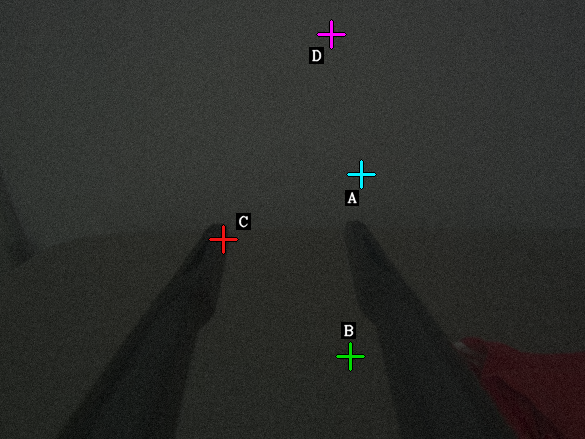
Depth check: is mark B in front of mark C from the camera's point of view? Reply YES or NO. NO
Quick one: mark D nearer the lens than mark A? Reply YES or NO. YES
